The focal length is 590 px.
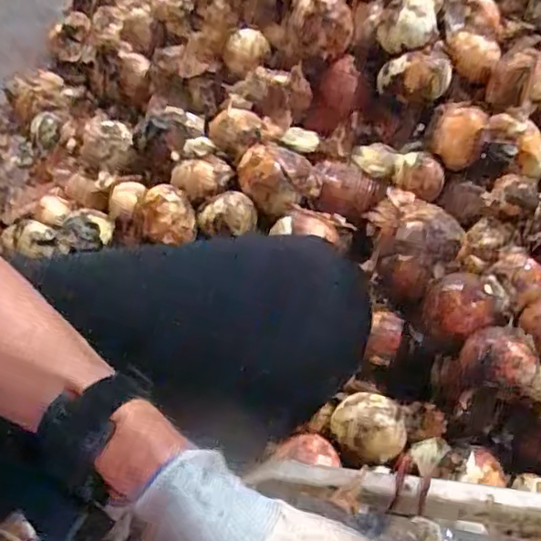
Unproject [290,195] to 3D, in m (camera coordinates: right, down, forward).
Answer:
(0.033, -0.103, 0.898)

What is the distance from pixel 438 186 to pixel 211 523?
0.71 metres

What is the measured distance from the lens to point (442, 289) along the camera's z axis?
2.330 feet

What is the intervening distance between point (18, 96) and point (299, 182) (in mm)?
606

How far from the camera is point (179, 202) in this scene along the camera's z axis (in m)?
0.86

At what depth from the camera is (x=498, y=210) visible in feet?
2.75

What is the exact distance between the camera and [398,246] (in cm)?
74.7

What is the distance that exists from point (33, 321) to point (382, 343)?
1.593 feet

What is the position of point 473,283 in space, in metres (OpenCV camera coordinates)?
(0.251, 0.018, 0.715)

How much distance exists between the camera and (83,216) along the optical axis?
37.23 inches

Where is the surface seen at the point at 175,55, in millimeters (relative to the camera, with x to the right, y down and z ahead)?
(-147, -337, 1049)

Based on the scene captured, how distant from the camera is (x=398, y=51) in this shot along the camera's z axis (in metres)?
0.95

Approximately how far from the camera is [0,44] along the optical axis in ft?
4.83

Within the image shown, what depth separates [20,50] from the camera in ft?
4.76

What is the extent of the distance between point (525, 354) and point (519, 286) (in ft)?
0.35

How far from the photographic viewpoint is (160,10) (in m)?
1.10
